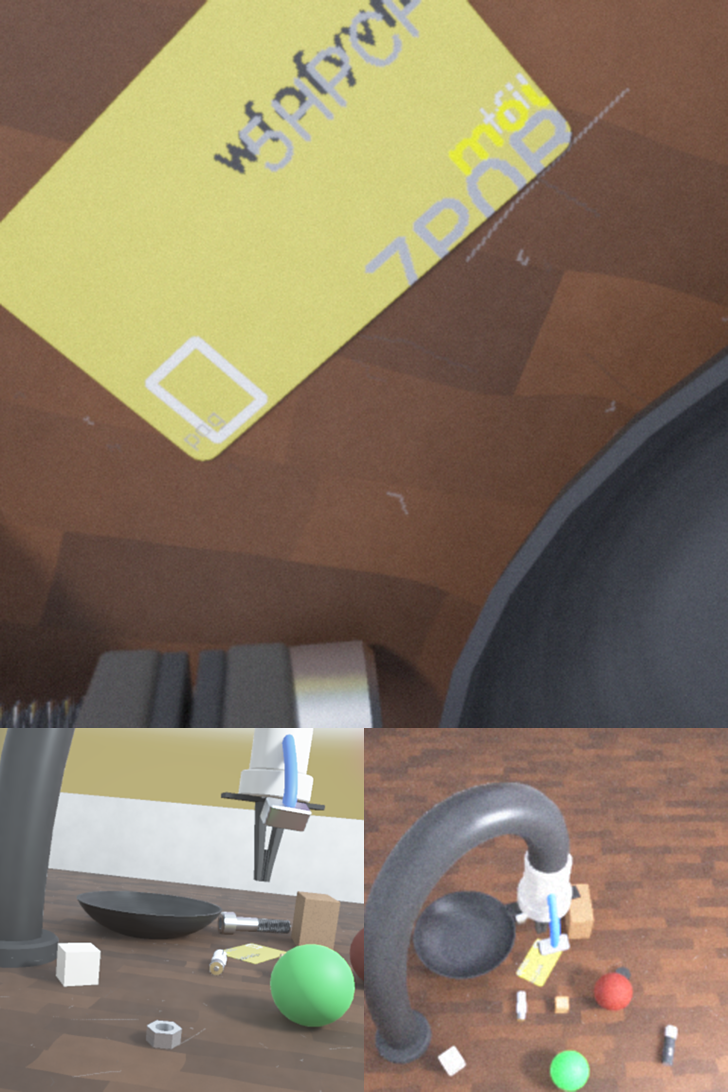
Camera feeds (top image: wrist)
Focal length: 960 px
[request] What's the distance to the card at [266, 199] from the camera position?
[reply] 15.2 centimetres.
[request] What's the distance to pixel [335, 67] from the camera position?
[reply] 14.3 centimetres.
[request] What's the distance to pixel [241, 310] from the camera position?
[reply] 16.0 centimetres.
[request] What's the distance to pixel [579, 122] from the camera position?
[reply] 15.1 centimetres.
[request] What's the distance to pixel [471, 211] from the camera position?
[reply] 15.6 centimetres.
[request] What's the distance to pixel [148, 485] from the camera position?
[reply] 17.5 centimetres.
